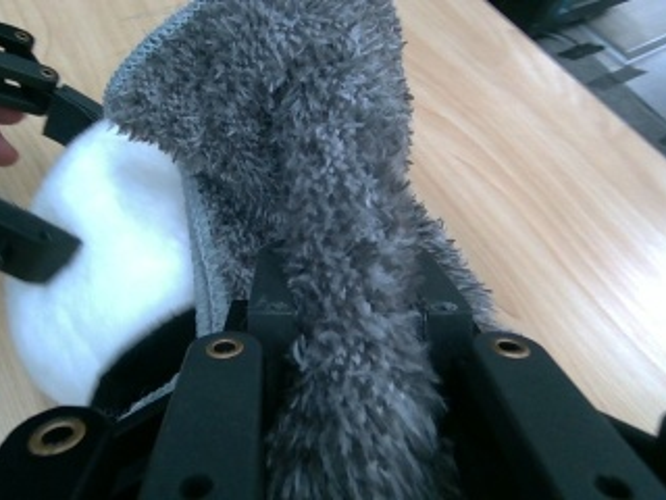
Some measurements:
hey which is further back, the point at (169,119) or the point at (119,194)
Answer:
the point at (119,194)
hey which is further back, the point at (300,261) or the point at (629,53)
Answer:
the point at (629,53)
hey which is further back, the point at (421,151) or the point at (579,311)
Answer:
the point at (421,151)
